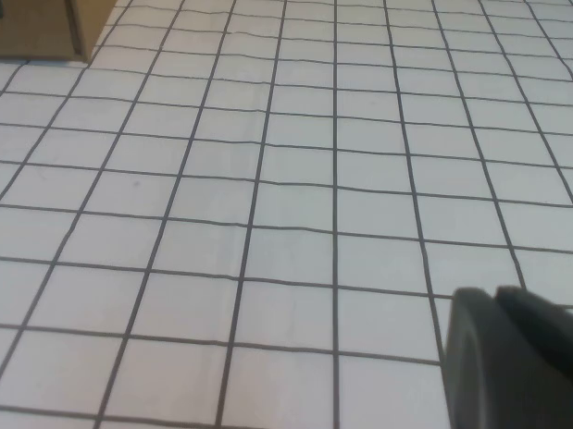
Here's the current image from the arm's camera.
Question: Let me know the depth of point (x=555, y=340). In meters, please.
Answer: It's about 0.091 m away.

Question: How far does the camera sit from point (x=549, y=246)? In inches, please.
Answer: 12.3 in, roughly.

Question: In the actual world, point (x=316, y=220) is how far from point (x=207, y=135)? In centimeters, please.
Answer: About 10.6 cm, straight-line.

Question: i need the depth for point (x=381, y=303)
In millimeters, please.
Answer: Depth: 277 mm.

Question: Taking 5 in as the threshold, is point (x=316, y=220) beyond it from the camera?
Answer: yes

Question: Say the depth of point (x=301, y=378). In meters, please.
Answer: Maybe 0.244 m.

